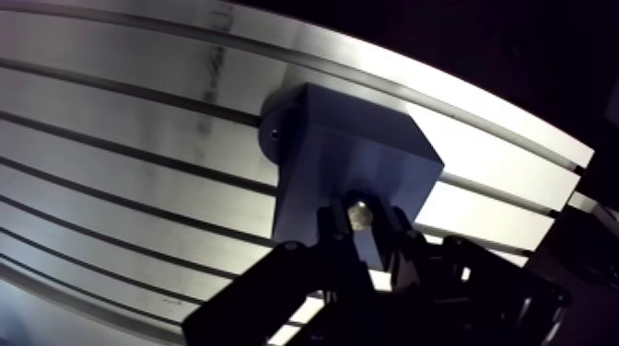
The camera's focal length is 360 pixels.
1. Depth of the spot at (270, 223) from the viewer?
28.0 cm.
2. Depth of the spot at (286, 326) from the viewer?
34.3 cm.
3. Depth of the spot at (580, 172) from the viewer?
25.4 cm.
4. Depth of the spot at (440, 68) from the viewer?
22.3 cm.
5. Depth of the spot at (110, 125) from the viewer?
24.1 cm.
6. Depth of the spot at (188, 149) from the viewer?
25.0 cm.
